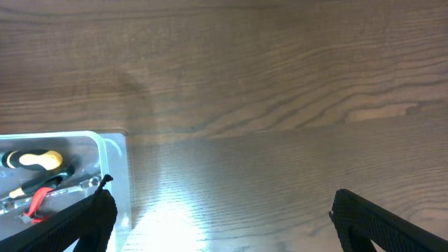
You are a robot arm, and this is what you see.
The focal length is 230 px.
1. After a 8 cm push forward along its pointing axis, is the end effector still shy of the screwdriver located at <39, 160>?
Yes.
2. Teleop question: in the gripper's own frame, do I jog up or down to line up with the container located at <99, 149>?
It's down.
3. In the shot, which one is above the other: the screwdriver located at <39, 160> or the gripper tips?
In the shot, the screwdriver located at <39, 160> is above the gripper tips.
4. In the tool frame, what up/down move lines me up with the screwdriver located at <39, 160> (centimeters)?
You'd move 10.6 cm down.
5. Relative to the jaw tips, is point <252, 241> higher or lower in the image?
In the image, point <252, 241> appears lower than the jaw tips.
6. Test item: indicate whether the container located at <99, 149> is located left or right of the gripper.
Going by the photo, left.
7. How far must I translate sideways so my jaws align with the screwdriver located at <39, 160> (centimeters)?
Best guess: 25.8 cm left.
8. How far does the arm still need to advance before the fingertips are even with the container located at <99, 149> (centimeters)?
22.8 cm from the fingertips.
